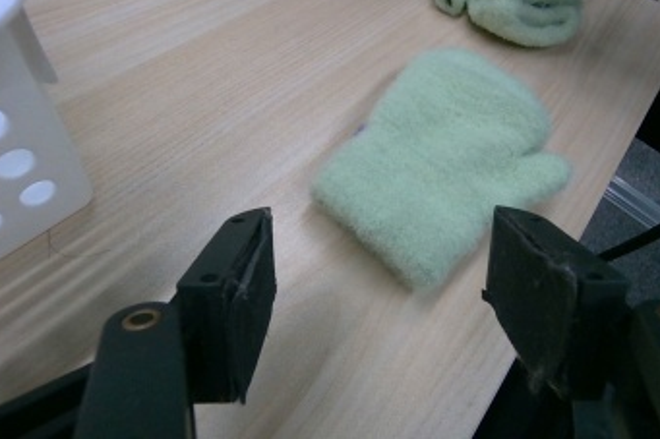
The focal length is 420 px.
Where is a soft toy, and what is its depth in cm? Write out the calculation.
Location: (531, 18)
Edge pixels: (442, 10), (579, 10)
Apparent size = 579 − 442 = 137 px
True size ≈ 8.1 cm
Distance from the camera = focal length × true size ÷ apparent size = 420 × 8.1 ÷ 137 = 24.8 cm
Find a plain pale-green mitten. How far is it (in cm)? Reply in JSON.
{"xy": [442, 161], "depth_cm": 15.8}
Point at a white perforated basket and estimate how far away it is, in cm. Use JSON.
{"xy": [16, 184], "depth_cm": 11.1}
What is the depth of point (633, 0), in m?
0.301
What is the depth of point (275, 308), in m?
0.140
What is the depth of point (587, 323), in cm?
6.9
